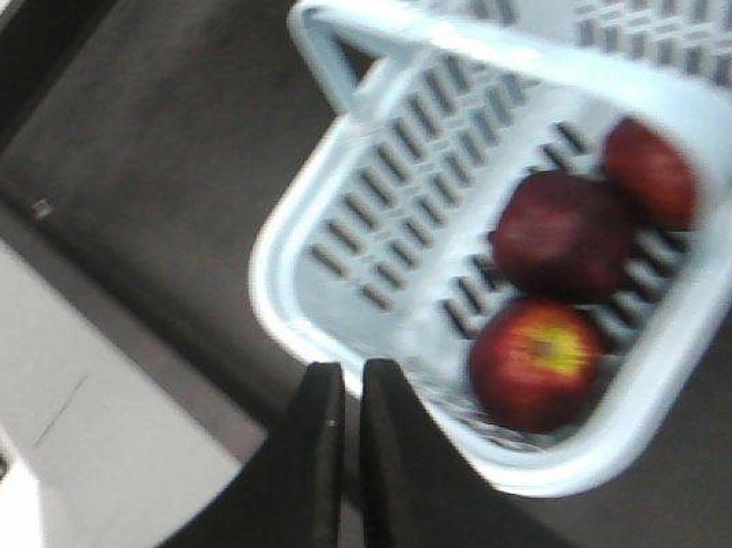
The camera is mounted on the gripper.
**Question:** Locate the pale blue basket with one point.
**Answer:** (322, 280)

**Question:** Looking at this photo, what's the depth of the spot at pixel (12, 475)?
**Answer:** 479 mm, roughly.

